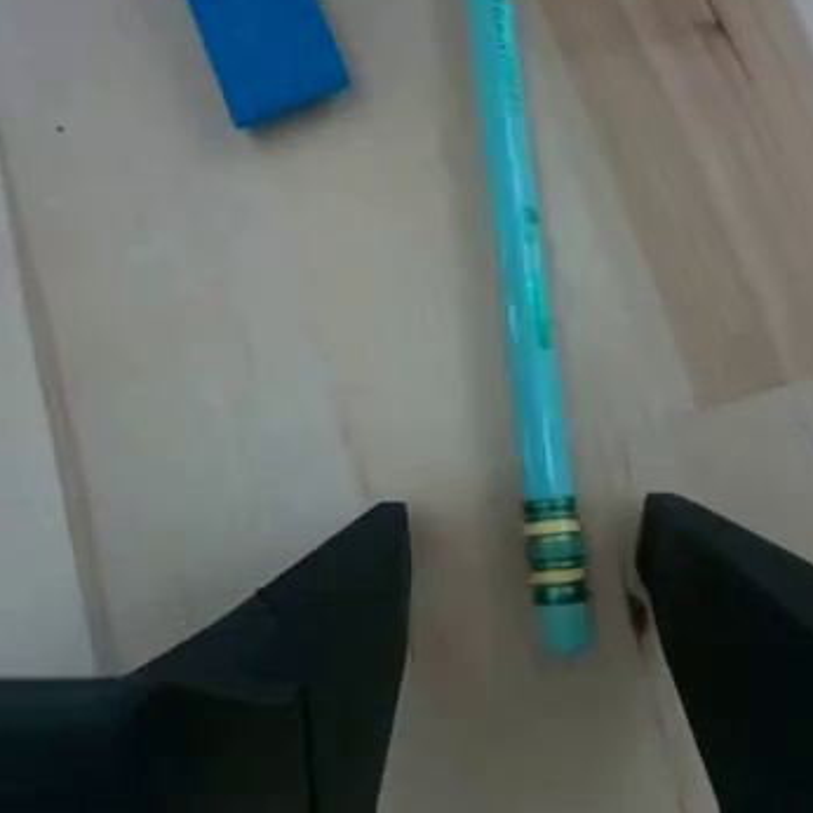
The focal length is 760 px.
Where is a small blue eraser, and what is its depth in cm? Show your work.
Position in the image: (264, 27)
Opposite edges: (208, 50), (318, 9)
Apparent span = sqrt((318 - 208)**2 + (50 - 9)**2) = 117 px
Actual span ~ 1.6 cm
Depth = focal length * actual span / apparent span = 760 * 1.6 / 117 = 10.4 cm
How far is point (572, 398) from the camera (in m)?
0.099
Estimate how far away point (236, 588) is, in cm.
9.7
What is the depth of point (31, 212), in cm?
10.5
